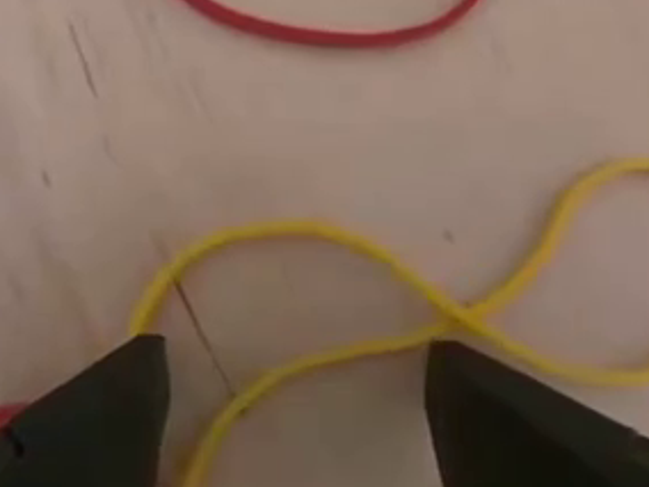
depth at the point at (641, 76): 5 inches.
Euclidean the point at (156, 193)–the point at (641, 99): 3 inches.
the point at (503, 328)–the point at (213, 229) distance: 2 inches.
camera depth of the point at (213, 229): 4 inches.
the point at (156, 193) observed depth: 4 inches.
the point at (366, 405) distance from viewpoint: 4 inches.
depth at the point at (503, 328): 5 inches.
